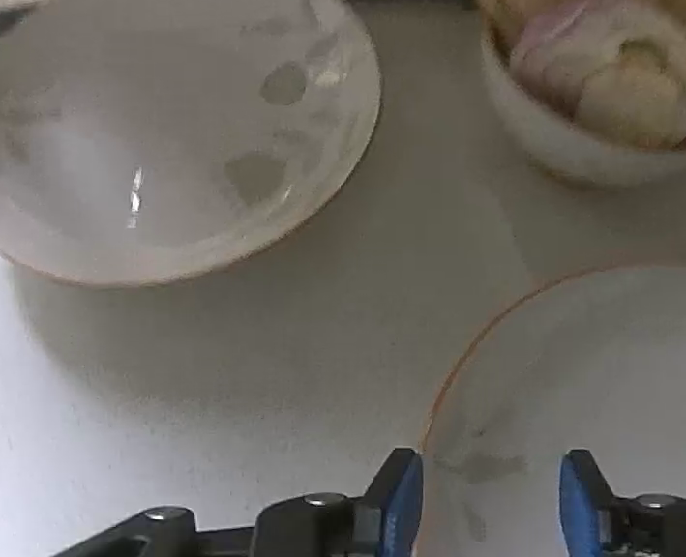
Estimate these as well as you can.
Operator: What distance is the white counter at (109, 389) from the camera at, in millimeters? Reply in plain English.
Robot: The z-distance from the camera to the white counter at (109, 389) is 265 millimeters.
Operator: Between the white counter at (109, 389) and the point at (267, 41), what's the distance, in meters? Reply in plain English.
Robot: Taking depth into account, the white counter at (109, 389) and the point at (267, 41) are 0.176 meters apart.
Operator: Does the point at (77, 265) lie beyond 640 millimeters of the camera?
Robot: no
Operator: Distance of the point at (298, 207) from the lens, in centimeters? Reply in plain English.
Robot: Relative to the camera, the point at (298, 207) sits at a depth of 27.5 centimeters.
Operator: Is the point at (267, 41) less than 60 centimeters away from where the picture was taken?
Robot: yes
